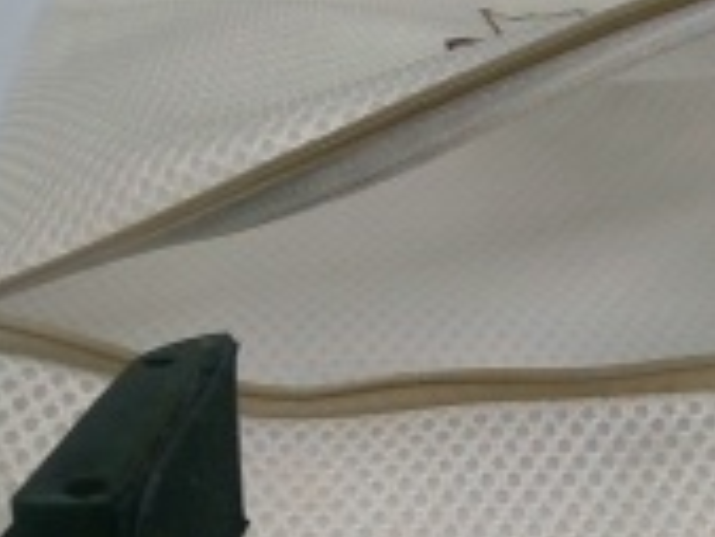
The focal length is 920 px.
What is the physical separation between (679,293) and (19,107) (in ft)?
0.572

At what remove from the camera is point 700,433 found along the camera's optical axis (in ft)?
0.540

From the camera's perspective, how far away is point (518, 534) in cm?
15.3

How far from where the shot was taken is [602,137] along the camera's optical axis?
0.245 m

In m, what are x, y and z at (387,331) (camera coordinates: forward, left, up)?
(0.189, -0.006, -0.013)

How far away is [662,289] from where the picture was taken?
0.665ft

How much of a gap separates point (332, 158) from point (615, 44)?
0.052 meters

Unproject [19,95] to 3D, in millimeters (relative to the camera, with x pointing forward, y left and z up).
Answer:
(259, 91, 46)

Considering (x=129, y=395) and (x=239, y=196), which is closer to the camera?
(x=129, y=395)

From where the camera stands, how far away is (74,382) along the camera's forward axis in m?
0.160

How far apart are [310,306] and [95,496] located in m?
0.123

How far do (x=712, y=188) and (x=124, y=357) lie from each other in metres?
0.149

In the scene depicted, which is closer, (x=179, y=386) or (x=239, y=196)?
(x=179, y=386)

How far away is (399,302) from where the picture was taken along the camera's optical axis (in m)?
0.196

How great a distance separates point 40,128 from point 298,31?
0.082 m

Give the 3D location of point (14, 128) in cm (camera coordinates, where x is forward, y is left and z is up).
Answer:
(24.2, 8.6, 3.5)

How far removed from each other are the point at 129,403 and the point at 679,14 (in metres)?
0.117

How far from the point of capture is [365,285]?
19.9 centimetres

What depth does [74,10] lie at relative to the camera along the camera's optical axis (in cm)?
29.7

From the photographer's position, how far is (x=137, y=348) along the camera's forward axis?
0.604 ft
